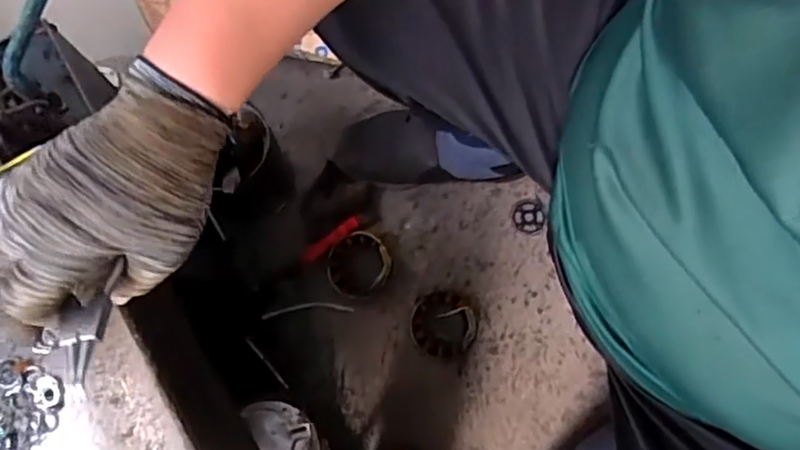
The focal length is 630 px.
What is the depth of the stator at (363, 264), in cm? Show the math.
Endpoints: (359, 230), (359, 297)
Physical span ≈ 8.9 cm
Span in the image = 297 − 230 = 67 px
Distance from the camera = focal length × physical span ÷ span in the image = 630 × 8.9 ÷ 67 = 83.7 cm
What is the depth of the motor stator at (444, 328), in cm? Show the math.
Endpoints: (410, 323), (478, 323)
Physical span ≈ 9.0 cm
Span in the image = 478 − 410 = 68 px
Distance from the camera = focal length × physical span ÷ span in the image = 630 × 9.0 ÷ 68 = 83.4 cm
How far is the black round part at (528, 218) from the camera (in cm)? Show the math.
Endpoints: (529, 198), (529, 234)
Physical span ≈ 5.1 cm
Span in the image = 234 − 198 = 36 px
Distance from the camera = focal length × physical span ÷ span in the image = 630 × 5.1 ÷ 36 = 89.2 cm
